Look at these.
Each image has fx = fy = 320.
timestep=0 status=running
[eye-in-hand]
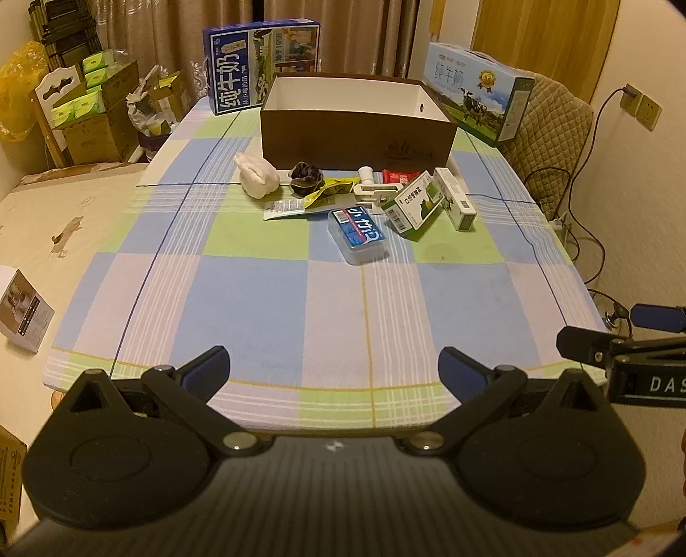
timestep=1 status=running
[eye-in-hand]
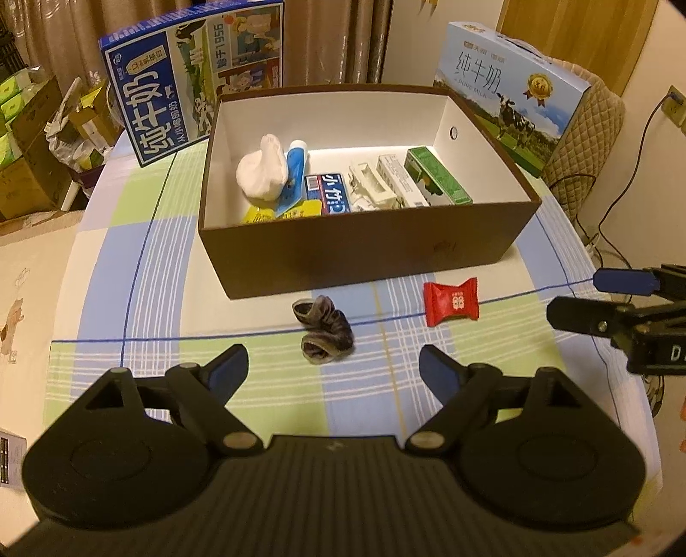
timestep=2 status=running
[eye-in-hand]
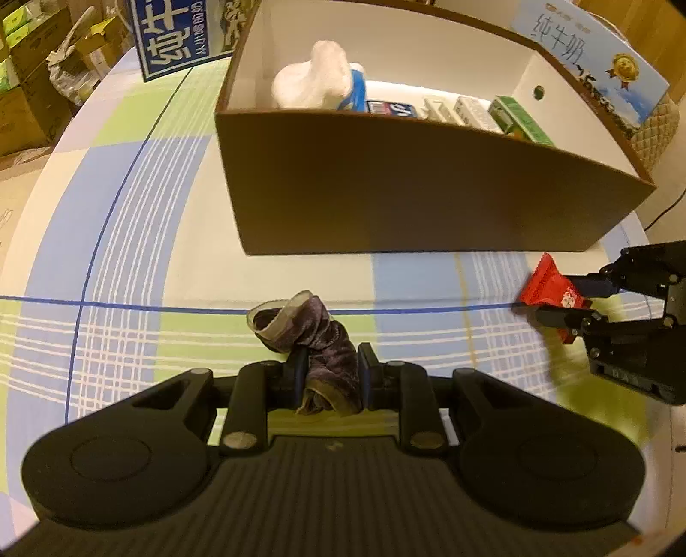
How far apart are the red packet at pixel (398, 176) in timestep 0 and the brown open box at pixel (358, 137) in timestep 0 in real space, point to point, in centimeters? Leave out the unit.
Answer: 9.6
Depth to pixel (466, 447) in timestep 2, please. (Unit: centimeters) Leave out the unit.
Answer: 5.6
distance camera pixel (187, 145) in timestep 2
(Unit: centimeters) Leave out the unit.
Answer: 25.9
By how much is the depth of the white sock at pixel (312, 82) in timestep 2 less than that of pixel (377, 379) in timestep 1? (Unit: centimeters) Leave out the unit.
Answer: 6.7
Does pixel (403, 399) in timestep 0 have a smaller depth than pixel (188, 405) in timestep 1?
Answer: no
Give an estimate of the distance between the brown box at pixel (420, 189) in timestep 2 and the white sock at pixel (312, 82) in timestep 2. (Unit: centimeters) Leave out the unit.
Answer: 14.5
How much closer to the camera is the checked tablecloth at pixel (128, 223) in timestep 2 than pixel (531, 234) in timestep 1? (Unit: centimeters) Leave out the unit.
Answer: 20.2
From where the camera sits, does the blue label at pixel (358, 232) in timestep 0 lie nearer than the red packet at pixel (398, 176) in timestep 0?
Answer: yes
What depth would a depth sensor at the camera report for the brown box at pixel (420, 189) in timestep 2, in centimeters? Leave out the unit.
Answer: 16.7
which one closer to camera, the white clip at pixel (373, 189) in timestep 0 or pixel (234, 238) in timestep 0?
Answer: pixel (234, 238) in timestep 0
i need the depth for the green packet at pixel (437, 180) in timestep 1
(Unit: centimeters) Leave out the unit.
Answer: 37.5
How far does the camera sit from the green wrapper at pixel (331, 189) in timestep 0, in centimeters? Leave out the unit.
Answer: 47.2
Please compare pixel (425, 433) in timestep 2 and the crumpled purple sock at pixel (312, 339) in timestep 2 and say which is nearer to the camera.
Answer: pixel (425, 433) in timestep 2
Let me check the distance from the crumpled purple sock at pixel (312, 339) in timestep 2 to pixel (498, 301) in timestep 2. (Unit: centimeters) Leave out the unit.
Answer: 16.5
